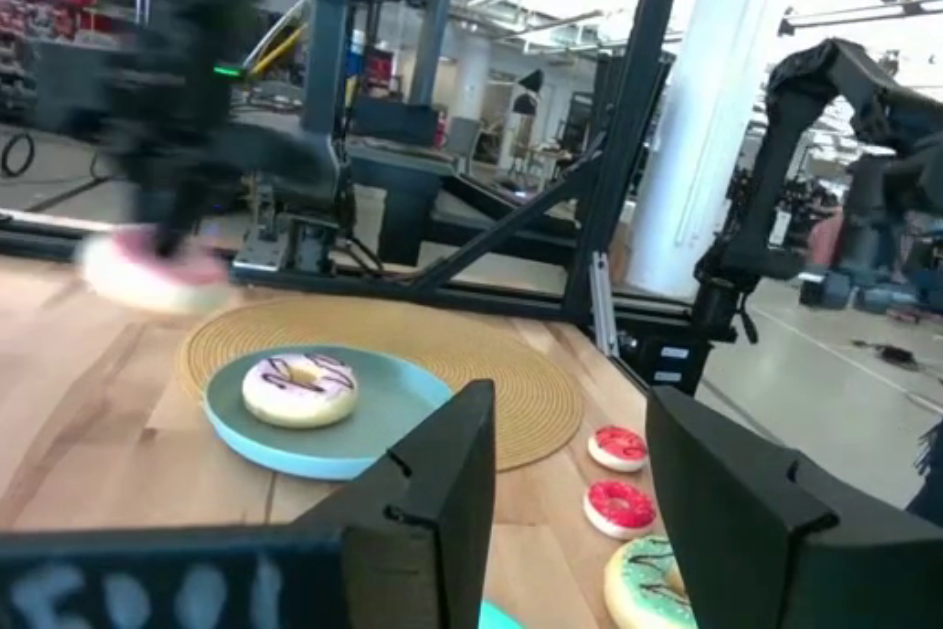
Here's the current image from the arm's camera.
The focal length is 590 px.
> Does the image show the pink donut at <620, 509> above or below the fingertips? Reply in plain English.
The pink donut at <620, 509> appears below the fingertips in the image.
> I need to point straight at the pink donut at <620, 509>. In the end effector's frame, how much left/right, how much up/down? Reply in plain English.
Move 2 inches right and 7 inches down.
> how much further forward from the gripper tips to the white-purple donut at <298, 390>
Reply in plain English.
Estimated 9 inches.
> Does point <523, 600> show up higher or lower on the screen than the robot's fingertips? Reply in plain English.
In the camera image, point <523, 600> appears lower than the robot's fingertips.
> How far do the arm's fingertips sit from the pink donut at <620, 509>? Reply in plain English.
10 inches away.
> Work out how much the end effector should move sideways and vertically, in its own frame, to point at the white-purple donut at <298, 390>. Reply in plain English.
You'd move 6 inches left and 5 inches down.
